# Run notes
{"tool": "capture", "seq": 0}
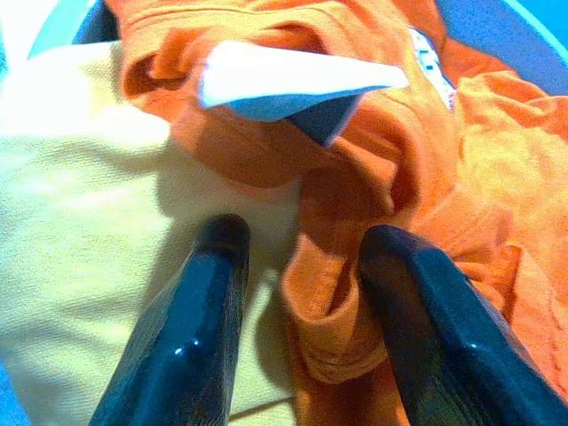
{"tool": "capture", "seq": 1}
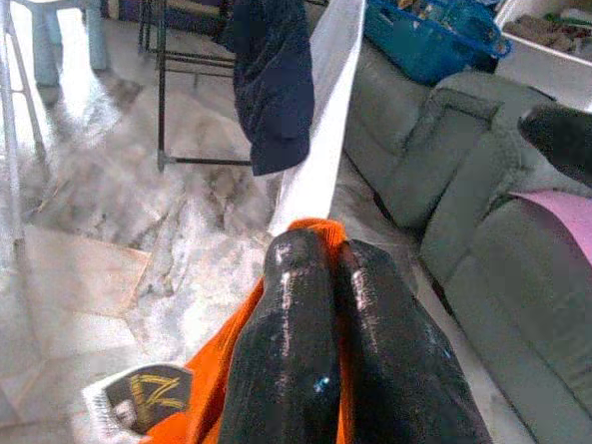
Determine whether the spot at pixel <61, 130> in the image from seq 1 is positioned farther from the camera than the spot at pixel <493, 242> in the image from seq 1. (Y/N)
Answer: Y
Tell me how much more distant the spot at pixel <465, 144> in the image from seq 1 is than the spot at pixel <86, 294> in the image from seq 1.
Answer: 173 mm
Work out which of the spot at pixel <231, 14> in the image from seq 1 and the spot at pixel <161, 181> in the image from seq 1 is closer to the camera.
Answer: the spot at pixel <231, 14> in the image from seq 1
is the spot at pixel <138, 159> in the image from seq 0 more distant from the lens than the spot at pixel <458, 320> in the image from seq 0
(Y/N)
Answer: Y
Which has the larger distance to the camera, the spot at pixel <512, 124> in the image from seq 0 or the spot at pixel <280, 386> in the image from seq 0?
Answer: the spot at pixel <512, 124> in the image from seq 0
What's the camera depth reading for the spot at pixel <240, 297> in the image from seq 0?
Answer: 80 mm
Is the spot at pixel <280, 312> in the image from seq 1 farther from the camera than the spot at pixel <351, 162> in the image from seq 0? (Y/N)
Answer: N
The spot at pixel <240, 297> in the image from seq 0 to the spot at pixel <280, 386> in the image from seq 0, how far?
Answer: 37 mm
